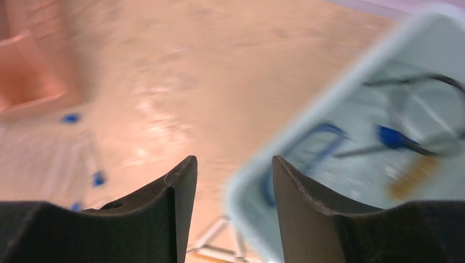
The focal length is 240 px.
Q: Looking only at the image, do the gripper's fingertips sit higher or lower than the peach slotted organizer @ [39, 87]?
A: lower
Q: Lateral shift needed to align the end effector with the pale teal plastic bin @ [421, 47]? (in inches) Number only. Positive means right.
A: +11.2
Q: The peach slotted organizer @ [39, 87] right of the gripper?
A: no
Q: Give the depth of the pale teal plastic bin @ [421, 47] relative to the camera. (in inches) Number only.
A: 14.2
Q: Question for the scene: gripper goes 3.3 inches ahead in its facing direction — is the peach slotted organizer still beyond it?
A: yes
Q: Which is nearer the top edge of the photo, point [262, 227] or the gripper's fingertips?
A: the gripper's fingertips
